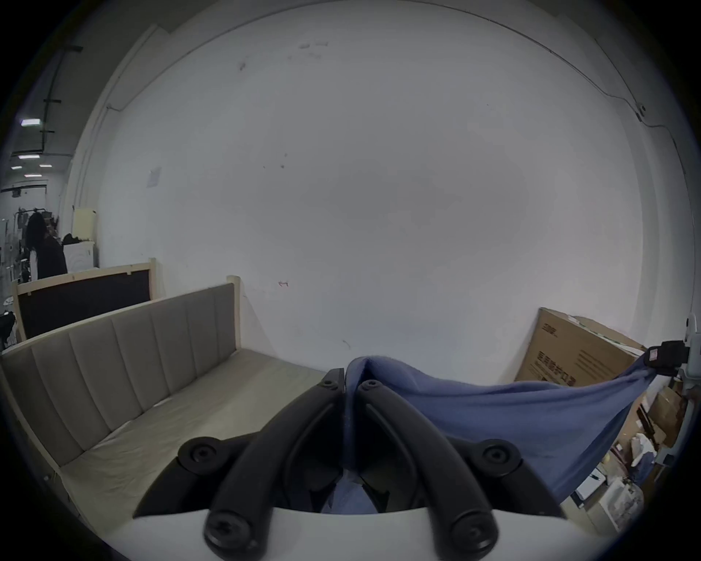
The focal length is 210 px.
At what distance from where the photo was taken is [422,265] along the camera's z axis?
32.33 inches

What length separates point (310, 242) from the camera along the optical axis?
883mm

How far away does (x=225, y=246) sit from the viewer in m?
0.958

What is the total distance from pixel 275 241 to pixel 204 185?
0.630m

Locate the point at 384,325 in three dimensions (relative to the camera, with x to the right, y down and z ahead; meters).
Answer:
(0.148, 0.194, 0.884)

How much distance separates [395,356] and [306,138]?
1095 millimetres

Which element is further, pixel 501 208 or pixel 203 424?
pixel 501 208

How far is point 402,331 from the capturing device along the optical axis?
2.867 ft

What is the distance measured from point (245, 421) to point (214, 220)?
0.985 m

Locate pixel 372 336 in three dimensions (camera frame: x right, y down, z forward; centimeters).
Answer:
(9.7, 24.4, 89.9)

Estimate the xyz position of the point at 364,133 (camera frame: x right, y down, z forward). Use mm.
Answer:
(63, -656, 771)

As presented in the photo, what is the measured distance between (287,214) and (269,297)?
404 millimetres

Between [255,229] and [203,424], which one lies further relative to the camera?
[255,229]

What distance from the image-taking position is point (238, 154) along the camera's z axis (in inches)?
34.41

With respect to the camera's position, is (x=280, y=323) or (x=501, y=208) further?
(x=280, y=323)

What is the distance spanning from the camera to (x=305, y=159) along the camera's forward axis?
2.721 ft

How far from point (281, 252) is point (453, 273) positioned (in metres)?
0.764

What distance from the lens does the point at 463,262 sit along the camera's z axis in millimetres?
790

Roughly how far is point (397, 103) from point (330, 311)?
1.034 meters

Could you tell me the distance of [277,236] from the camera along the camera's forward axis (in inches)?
35.59

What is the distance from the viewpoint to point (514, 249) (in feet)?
2.421
